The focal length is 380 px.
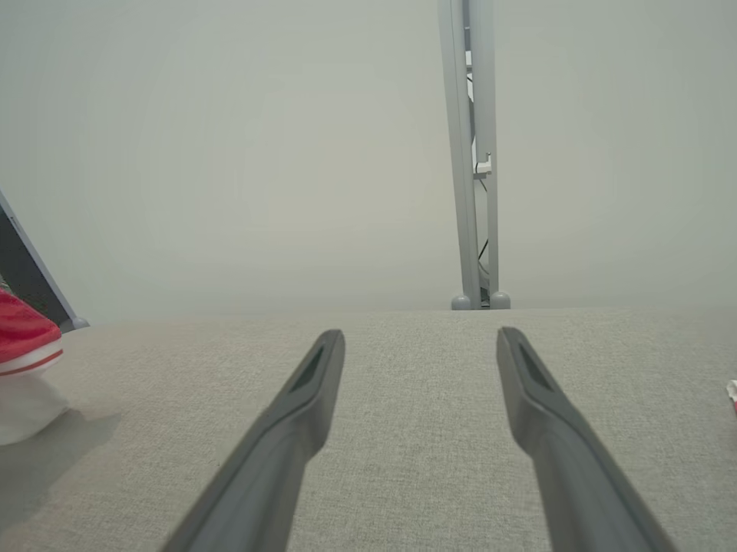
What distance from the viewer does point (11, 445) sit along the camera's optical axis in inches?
14.45

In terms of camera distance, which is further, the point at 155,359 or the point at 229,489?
the point at 155,359

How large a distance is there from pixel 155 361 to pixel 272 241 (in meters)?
0.372

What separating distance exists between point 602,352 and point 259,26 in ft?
2.221

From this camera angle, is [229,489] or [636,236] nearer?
[229,489]

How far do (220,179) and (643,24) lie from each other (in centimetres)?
72.3

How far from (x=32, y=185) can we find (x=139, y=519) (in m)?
0.888

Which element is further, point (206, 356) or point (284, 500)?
point (206, 356)

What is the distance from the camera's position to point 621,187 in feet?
1.882

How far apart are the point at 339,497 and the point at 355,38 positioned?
2.060ft

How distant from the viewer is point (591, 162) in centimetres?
57.5

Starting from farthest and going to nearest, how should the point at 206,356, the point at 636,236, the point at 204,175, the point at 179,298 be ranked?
1. the point at 179,298
2. the point at 204,175
3. the point at 636,236
4. the point at 206,356

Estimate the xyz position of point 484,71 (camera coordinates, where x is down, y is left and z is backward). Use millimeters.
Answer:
(-311, -177, -579)

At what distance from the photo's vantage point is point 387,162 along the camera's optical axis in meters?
0.670

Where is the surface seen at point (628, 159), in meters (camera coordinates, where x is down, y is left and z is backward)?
(-0.185, -0.403, -0.556)

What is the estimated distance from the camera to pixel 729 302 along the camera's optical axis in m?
0.579

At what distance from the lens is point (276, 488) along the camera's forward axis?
6.5 cm

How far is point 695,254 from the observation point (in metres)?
0.573

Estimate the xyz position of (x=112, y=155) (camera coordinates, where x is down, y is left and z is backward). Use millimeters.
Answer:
(-229, 486, -795)

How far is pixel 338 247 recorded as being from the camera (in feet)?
2.485

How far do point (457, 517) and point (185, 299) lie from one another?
840 mm

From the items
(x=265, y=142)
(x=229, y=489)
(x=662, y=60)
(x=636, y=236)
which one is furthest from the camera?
(x=265, y=142)

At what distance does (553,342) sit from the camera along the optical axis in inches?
13.87
